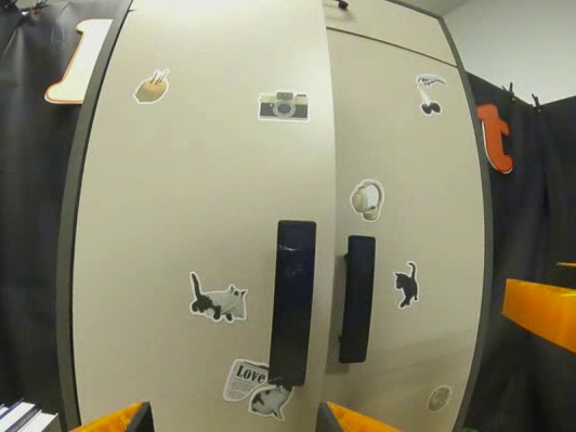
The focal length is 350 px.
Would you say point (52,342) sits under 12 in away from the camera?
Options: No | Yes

No

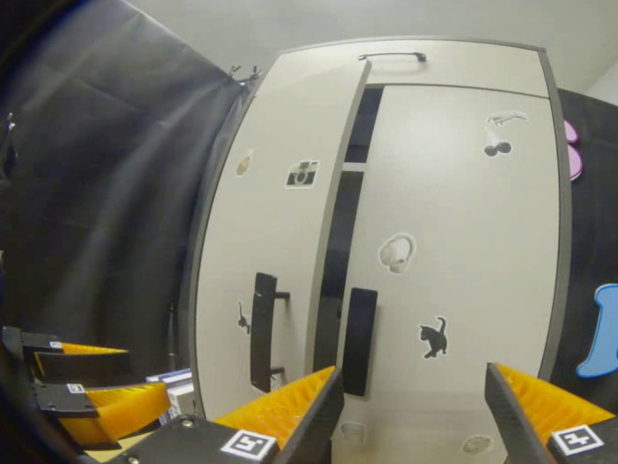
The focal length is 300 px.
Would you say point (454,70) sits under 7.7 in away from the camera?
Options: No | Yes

No

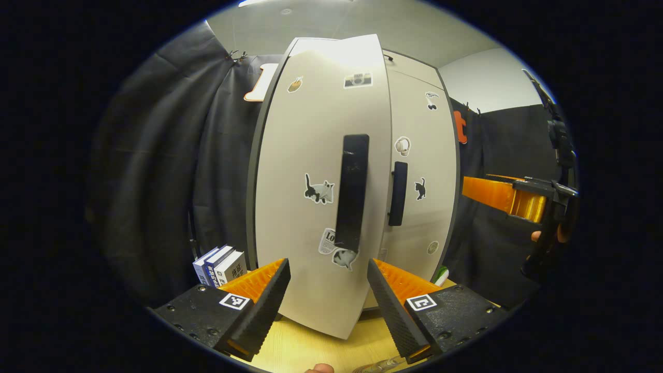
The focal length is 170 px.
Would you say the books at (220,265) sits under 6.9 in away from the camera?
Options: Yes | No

No

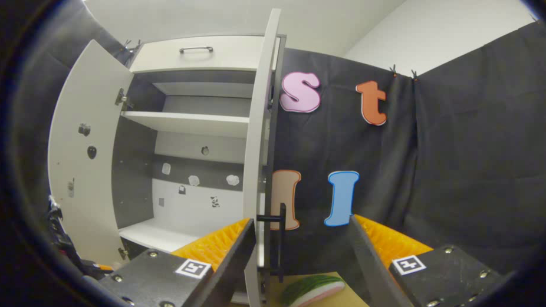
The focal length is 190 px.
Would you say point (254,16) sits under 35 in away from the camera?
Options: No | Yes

No

